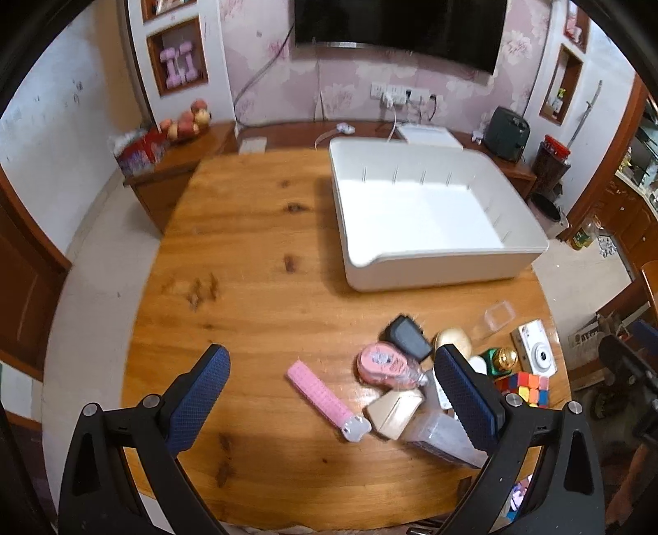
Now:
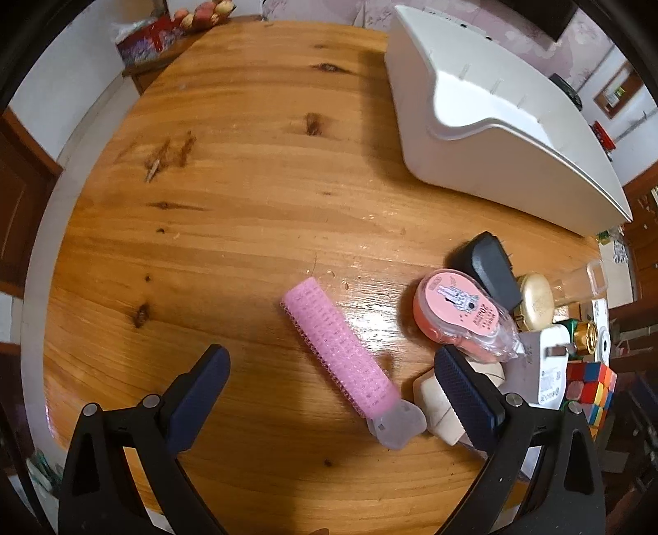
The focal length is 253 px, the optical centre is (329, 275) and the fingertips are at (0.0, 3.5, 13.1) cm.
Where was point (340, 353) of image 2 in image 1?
[320, 396]
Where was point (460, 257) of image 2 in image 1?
[385, 333]
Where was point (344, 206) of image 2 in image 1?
[314, 317]
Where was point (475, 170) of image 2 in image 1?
[388, 279]
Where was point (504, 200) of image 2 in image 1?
[420, 285]
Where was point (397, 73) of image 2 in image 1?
[336, 209]
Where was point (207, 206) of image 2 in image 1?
[237, 327]
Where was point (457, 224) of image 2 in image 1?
[386, 311]
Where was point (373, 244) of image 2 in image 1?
[333, 336]
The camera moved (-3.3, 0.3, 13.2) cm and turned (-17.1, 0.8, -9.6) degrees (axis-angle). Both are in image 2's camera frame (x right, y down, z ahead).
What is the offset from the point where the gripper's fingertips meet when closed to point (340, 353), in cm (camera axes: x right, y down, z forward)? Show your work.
Match in image 1: (320, 396)
Lens distortion: too large to triangulate
Depth by eye ≈ 11.9 cm
Right of the camera = (x - centre x) * depth / focal length = (340 - 329) * 11.9 / 253 = 0.5 cm
Down from the camera = (y - centre y) * depth / focal length = (353 - 275) * 11.9 / 253 = 3.7 cm
From the fingertips = (right, down, depth) - fingertips = (0.5, 3.7, 11.9) - (0.0, 3.5, 13.1) = (0.5, 0.2, -1.2) cm
Would the fingertips close on that exact spot? yes
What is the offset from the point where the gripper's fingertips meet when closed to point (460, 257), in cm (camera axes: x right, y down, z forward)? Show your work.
Match in image 1: (385, 333)
Lens distortion: too large to triangulate
Depth by eye ≈ 14.9 cm
Right of the camera ≈ 8.6 cm
Down from the camera ≈ -1.2 cm
From the fingertips = (right, down, depth) - fingertips = (8.6, -1.2, 14.9) - (0.0, 3.5, 13.1) = (8.6, -4.7, 1.8) cm
Would the fingertips close on that exact spot? no
